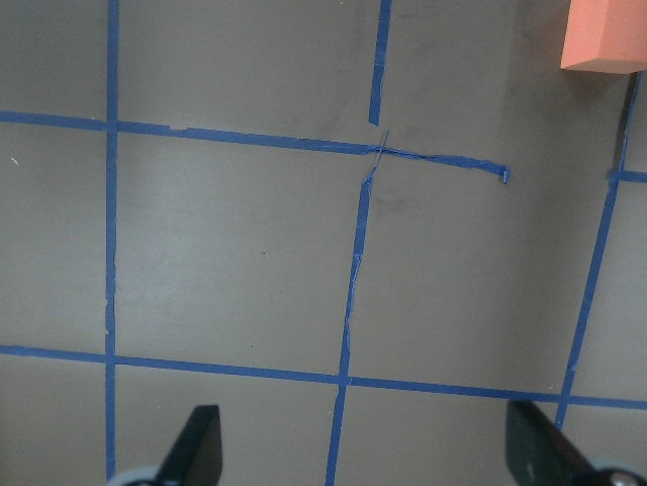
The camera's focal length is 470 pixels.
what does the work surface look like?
It's a flat, plain grey surface marked with a grid of blue tape lines.
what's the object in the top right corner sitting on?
the grey taped surface
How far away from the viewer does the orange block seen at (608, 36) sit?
0.372 m.
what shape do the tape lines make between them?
roughly rectangular grid cells
